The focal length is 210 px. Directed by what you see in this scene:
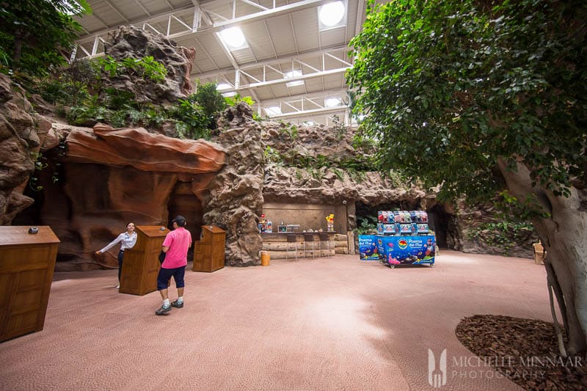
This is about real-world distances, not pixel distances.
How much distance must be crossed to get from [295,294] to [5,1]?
9.89m

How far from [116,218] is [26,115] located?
456cm

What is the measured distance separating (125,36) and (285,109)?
13.5 m

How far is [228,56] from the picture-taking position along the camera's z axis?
15.1m

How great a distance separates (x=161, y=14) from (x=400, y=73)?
55.6ft

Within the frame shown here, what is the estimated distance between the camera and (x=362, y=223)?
453 inches

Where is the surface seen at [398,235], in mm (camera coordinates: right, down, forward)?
(3880, 1497, 7746)

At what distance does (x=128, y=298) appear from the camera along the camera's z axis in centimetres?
425

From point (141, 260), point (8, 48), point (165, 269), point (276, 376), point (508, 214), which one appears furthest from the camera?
point (8, 48)

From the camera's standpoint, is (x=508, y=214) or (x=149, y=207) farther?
(x=149, y=207)

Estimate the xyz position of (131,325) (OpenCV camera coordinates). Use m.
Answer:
(-2.42, 1.94, 3.12)

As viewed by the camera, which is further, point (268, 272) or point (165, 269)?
point (268, 272)

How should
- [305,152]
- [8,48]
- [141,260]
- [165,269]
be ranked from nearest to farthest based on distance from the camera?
1. [165,269]
2. [141,260]
3. [8,48]
4. [305,152]

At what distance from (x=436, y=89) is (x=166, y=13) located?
1712 cm

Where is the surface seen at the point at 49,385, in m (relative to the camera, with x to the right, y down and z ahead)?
(-2.28, 1.78, 1.95)

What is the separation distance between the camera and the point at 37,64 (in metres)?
6.04

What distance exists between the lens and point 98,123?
20.8 ft

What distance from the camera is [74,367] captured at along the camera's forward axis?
2.19m

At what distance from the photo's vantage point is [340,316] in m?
3.56

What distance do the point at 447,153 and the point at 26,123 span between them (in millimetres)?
7431

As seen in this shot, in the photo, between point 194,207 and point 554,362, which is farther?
point 194,207

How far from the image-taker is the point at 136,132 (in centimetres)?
646

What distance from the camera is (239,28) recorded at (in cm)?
1354
